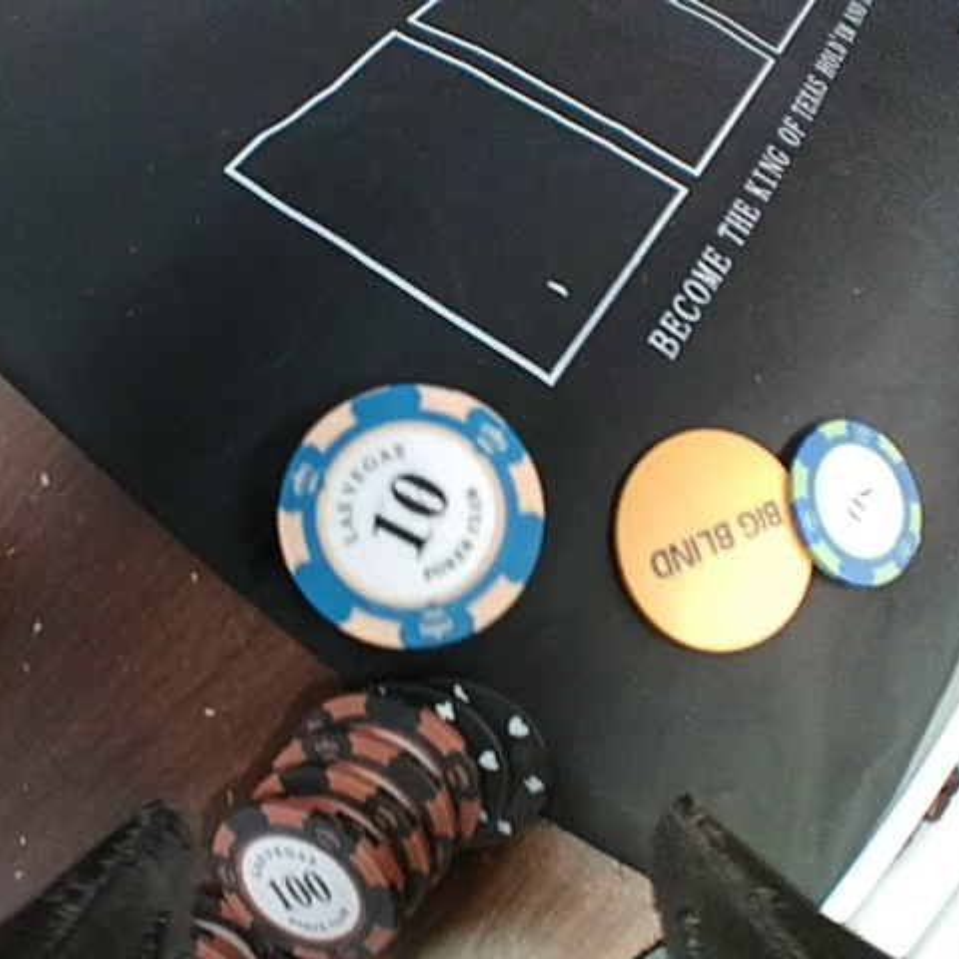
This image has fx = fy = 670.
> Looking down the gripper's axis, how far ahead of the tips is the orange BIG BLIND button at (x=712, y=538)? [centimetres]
About 5.6 centimetres
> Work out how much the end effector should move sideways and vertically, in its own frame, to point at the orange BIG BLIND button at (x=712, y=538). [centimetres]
Right 6.1 centimetres, then up 2.3 centimetres
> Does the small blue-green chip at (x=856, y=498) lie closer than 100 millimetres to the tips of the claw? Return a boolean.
False
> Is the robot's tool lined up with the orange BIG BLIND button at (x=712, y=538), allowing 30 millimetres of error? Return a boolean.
False
